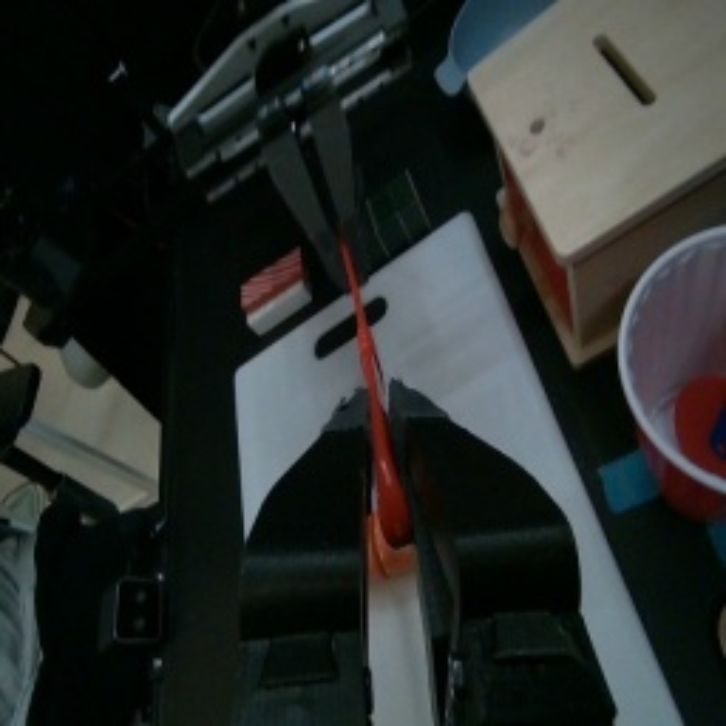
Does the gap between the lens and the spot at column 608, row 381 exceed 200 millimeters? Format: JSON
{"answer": true}

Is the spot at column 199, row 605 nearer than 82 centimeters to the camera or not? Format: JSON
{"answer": true}

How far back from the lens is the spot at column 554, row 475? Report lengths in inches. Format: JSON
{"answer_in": 11.6}

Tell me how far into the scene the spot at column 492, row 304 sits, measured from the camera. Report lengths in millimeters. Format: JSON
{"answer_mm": 370}

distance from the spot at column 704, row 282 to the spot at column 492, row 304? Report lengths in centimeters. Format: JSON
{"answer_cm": 15.9}

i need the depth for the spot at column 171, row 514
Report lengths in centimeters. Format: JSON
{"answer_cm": 45.9}

